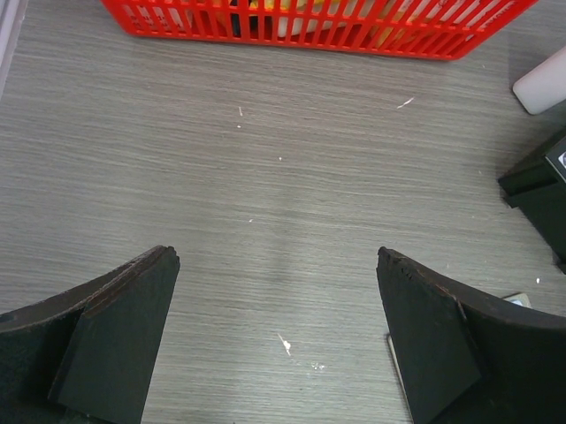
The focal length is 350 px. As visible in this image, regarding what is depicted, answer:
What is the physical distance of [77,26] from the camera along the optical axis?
0.368 m

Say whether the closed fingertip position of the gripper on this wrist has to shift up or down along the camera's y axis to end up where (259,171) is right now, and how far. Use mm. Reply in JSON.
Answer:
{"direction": "up", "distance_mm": 62}

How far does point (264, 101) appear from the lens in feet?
1.223

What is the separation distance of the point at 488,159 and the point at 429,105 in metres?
0.089

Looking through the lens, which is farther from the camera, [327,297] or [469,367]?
[327,297]

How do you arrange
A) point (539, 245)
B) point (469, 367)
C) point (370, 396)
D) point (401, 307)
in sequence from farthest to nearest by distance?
point (539, 245), point (370, 396), point (401, 307), point (469, 367)

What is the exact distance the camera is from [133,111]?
35.9 centimetres

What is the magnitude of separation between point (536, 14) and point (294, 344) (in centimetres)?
48.7

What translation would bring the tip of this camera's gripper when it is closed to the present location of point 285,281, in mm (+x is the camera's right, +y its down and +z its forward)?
(5, 48, 194)

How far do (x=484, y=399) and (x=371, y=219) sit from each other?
29.4 centimetres

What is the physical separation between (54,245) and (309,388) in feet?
0.920

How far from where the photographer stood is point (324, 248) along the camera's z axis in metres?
0.352

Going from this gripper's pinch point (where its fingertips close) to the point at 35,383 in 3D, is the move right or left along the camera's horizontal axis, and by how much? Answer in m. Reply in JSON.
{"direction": "left", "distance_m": 0.043}

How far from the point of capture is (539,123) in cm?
39.8

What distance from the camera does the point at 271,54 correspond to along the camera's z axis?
38.2 centimetres

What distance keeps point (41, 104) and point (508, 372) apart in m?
0.433

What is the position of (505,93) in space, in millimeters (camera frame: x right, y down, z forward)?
(259, -141, 401)

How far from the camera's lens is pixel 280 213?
354 millimetres

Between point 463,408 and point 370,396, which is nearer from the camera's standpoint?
point 463,408

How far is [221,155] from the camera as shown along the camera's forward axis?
1.178ft

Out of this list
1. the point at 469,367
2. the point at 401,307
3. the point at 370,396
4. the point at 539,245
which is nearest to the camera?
the point at 469,367

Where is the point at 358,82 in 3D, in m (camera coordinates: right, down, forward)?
(0.083, -0.147, 0.386)

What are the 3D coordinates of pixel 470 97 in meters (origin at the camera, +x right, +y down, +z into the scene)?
(0.215, -0.134, 0.396)

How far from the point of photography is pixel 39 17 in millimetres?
367

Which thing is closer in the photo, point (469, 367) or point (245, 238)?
point (469, 367)

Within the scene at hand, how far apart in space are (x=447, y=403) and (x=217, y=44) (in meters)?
0.391

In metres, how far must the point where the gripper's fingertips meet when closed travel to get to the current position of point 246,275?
0.199
